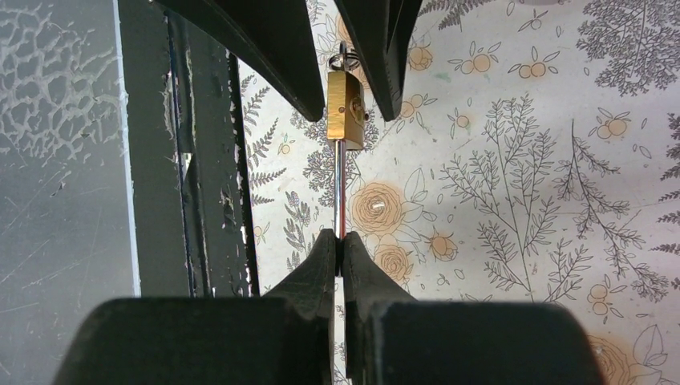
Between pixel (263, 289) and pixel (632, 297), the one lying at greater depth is pixel (263, 289).
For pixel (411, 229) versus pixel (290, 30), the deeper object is pixel (411, 229).
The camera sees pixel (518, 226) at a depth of 23.3 centimetres.
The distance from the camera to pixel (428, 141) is 25.3 centimetres.
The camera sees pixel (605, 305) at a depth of 21.6 centimetres.
